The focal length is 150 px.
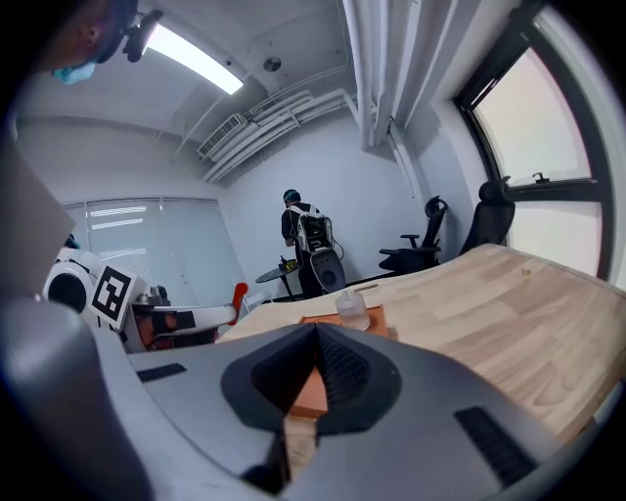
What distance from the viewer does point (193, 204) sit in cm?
199.4

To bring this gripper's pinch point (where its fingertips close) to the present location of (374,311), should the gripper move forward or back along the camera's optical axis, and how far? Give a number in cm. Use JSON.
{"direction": "forward", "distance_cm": 24.7}

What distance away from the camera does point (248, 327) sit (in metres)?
0.646

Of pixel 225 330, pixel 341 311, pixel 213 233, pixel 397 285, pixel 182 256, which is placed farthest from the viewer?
pixel 213 233

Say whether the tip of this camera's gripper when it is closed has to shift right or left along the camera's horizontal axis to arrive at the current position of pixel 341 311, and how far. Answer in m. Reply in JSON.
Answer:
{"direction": "right", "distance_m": 0.064}

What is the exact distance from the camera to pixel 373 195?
6.378ft

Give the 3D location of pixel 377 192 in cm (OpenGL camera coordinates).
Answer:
(86.1, 82.2, -192.0)

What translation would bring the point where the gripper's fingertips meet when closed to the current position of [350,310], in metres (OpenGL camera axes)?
(0.082, -0.076, -0.194)

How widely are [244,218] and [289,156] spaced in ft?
4.433

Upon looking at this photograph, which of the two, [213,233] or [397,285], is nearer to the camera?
[397,285]

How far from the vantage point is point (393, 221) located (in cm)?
192.4

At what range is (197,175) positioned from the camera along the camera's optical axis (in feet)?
6.840

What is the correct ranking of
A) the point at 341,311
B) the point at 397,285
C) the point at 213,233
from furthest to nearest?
1. the point at 213,233
2. the point at 397,285
3. the point at 341,311

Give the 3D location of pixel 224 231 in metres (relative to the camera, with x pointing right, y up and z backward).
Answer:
(-1.698, 0.357, -2.486)

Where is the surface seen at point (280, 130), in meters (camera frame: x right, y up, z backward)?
(-0.533, 1.795, -1.827)

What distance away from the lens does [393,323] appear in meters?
0.369

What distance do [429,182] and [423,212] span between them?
1.215 ft

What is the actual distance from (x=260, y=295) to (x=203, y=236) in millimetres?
1350

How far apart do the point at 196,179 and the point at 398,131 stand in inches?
126.28

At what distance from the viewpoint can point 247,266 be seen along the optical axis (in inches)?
104.42

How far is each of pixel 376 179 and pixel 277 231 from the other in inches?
67.74

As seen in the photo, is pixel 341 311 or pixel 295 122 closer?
pixel 341 311

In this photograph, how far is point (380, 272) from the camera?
2.108 m

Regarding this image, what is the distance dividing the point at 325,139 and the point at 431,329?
8.379 feet

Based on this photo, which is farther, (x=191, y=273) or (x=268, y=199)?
(x=268, y=199)

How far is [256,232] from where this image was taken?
8.201 feet

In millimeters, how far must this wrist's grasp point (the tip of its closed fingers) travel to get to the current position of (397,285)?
579
